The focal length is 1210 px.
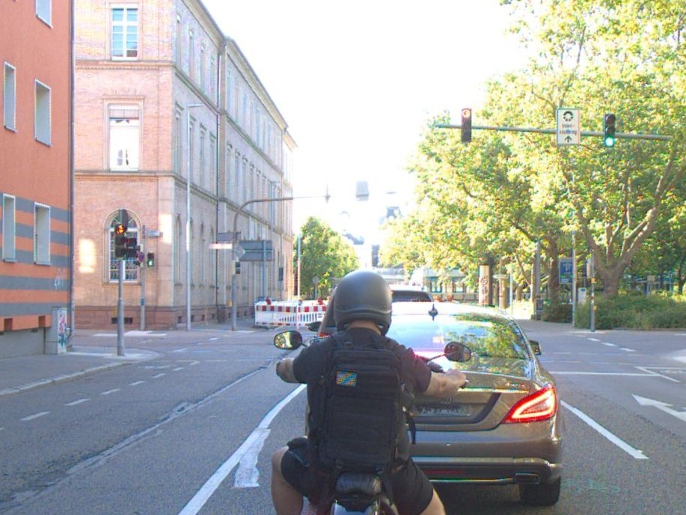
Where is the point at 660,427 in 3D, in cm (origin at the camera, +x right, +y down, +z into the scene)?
(376, 192, 1405)

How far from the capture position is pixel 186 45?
171ft

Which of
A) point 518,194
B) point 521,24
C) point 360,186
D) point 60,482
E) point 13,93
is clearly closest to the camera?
point 60,482

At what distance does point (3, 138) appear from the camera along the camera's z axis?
1042 inches

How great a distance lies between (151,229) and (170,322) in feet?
11.9

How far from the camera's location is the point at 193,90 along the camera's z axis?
5360cm

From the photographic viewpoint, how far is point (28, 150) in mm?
28165

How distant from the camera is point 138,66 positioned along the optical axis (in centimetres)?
4887

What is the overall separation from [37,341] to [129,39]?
94.3 feet

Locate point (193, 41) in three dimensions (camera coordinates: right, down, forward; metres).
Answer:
(-6.60, -9.12, 54.41)

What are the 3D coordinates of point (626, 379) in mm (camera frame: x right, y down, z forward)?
(5364, 2187, 22520)

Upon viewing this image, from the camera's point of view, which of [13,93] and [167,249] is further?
[167,249]

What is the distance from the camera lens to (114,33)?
49.3m

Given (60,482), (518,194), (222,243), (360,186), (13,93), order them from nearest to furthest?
(60,482)
(13,93)
(360,186)
(222,243)
(518,194)

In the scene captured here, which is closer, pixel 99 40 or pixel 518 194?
pixel 99 40

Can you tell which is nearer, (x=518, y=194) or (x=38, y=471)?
(x=38, y=471)

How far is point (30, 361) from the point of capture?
2609 centimetres

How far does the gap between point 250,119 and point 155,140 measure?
23.7 meters

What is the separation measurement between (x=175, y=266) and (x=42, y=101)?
1940 cm

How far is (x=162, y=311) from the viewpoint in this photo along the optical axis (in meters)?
48.5

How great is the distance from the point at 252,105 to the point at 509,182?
16.3 metres

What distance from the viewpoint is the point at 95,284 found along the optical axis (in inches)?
1922

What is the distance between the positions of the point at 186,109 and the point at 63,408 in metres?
35.9
